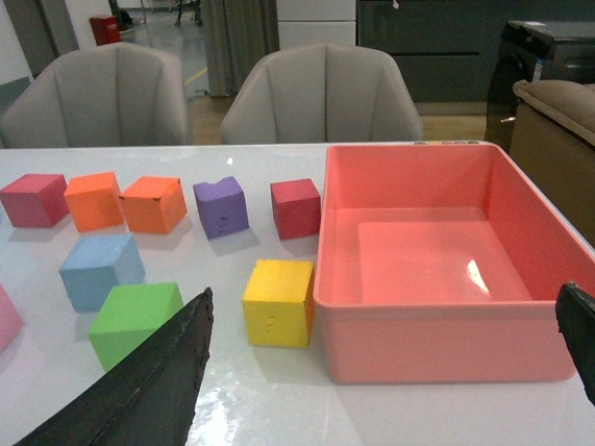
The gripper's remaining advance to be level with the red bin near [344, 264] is 13.7 in.
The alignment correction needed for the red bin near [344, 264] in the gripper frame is 0.2 in to the right and 10.4 in down.
